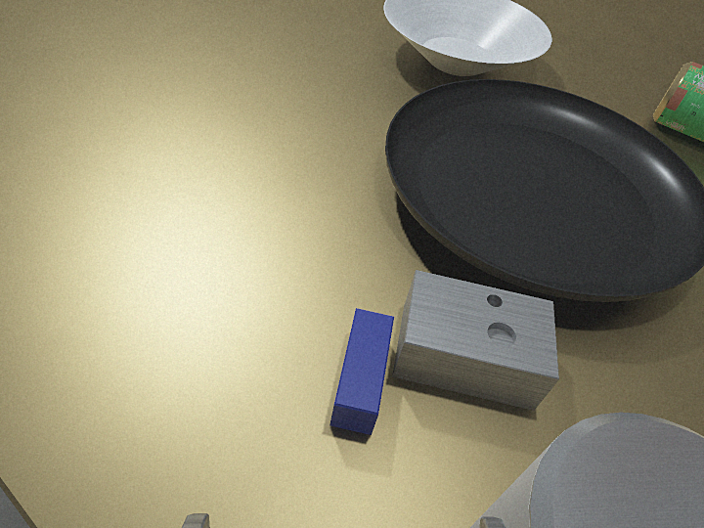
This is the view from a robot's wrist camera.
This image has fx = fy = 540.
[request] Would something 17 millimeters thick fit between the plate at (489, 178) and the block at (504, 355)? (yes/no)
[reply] no
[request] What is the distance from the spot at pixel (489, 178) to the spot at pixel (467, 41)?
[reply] 209 millimeters
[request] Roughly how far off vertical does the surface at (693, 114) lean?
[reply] 1°
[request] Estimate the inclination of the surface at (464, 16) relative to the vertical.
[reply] 51°
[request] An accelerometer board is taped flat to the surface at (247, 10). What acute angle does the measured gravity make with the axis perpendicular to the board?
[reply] 0°
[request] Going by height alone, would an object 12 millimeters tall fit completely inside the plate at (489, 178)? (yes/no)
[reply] yes
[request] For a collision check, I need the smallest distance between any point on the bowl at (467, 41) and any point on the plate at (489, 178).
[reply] 12 millimeters
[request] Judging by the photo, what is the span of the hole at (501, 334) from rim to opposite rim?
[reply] 14 millimeters
